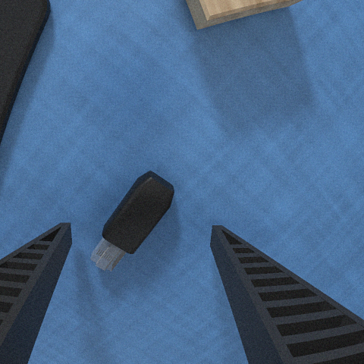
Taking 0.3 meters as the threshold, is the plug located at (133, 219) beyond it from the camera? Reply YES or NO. NO
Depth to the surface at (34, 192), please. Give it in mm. 137 millimeters
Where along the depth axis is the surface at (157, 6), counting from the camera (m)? 0.118 meters
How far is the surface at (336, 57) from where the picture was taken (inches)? 5.2 inches
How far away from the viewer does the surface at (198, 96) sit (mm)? 132 millimeters
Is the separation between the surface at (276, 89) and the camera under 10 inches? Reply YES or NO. YES
